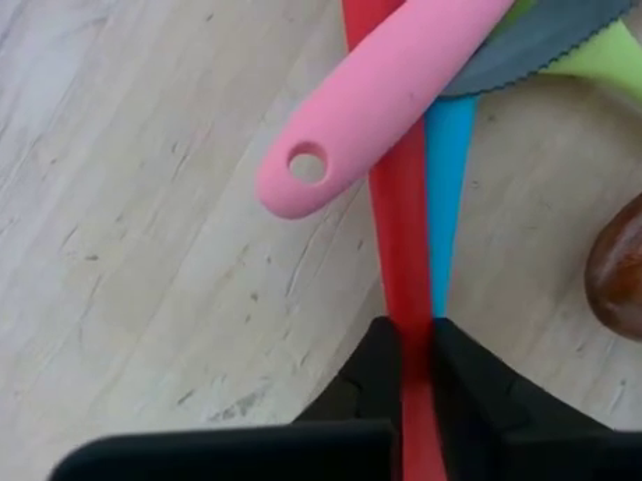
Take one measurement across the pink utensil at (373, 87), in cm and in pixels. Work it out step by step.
True size: about 1.7 cm
Endpoints: (345, 59), (411, 125)
Size in pixels = sqrt((411 - 345)^2 + (125 - 59)^2) = 93 px
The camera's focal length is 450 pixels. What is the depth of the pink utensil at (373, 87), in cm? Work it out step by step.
Distance = focal length * true size / size in pixels = 450 * 1.7 / 93 = 8.2 cm
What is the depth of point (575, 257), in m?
0.122
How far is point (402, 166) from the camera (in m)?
0.096
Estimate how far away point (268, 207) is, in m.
0.081
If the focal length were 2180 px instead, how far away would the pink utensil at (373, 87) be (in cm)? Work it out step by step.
Distance = focal length * true size / size in pixels = 2180 * 1.7 / 93 = 39.8 cm
